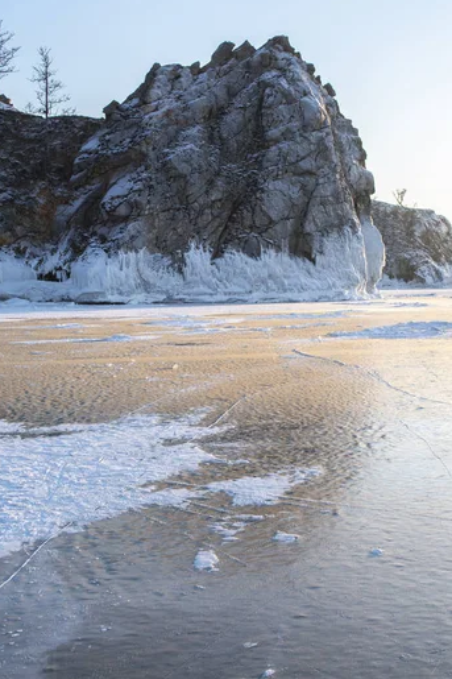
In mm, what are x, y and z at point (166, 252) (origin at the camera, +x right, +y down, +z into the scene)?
(-3553, -5217, 41687)

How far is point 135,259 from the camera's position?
40.1 m

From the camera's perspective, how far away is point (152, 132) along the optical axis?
4307cm

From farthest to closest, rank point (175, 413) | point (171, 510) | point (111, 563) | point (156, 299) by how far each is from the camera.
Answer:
point (156, 299)
point (175, 413)
point (171, 510)
point (111, 563)

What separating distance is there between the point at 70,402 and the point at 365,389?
3137mm

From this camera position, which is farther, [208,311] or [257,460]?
[208,311]

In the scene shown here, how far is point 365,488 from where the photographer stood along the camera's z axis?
4.04 metres

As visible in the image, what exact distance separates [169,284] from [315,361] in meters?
31.2

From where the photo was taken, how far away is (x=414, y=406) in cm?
657

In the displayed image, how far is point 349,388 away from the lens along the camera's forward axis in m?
7.65

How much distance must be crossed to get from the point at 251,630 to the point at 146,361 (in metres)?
8.03

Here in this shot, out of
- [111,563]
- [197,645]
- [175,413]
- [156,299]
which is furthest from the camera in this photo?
[156,299]

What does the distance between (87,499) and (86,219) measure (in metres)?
41.2

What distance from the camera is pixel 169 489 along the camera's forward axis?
4.07m

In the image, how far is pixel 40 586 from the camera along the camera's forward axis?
280 cm

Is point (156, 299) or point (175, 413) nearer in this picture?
point (175, 413)

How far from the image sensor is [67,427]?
18.7 feet

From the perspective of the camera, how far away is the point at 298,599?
2.68 metres

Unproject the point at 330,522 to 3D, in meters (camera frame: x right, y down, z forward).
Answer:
(0.53, 0.93, 3.51)

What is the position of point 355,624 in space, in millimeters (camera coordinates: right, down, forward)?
(458, 1008, 2459)

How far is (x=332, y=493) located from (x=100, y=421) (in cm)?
264

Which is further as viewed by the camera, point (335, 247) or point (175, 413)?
point (335, 247)

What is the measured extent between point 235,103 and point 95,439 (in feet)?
146
